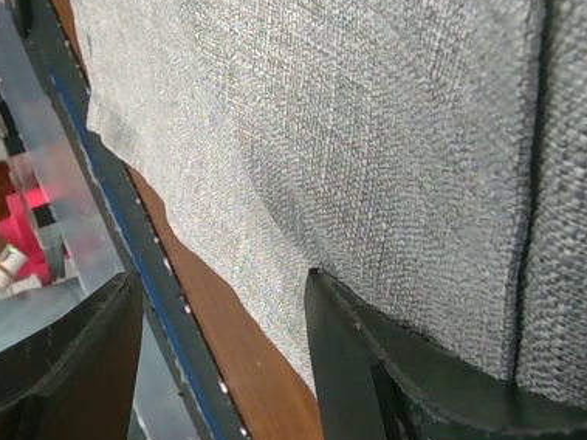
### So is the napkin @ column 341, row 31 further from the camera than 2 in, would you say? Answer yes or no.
Yes.

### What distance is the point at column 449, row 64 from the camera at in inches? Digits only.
3.3

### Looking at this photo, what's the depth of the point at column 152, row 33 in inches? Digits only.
7.3

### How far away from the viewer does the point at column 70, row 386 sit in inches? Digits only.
3.2

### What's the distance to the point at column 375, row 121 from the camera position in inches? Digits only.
4.1

